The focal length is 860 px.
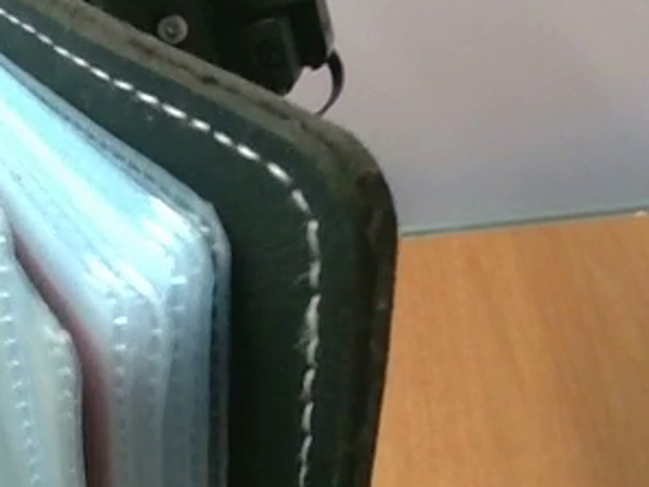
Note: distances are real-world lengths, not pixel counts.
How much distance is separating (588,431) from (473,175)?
28.7 centimetres

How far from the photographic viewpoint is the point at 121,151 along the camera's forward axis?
0.230ft

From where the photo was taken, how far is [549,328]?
624mm

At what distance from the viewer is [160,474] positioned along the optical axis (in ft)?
0.23

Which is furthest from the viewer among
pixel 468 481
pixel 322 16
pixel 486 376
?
pixel 486 376

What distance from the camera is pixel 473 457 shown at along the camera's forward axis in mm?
545

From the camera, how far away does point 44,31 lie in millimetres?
73

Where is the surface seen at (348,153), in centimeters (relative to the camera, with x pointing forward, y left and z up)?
(6.3, -0.2, 0.6)

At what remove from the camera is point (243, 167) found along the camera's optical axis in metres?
0.06

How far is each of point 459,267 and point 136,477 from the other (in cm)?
63.2

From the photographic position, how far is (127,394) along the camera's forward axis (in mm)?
67

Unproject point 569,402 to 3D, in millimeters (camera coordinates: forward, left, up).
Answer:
(571, -153, -102)

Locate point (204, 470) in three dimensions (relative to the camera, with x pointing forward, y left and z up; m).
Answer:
(0.073, 0.010, -0.020)

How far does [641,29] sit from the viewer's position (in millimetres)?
700

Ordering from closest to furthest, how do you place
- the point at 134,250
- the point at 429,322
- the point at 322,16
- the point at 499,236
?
the point at 134,250 < the point at 322,16 < the point at 429,322 < the point at 499,236

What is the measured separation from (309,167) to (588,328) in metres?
0.59

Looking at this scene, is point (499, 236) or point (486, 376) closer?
point (486, 376)

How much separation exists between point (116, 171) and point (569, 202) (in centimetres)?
76.0

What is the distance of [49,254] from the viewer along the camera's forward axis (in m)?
0.07

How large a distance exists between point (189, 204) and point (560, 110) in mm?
711

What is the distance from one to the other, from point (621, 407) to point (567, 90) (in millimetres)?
282

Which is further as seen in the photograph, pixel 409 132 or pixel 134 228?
pixel 409 132

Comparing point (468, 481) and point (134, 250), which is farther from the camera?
point (468, 481)
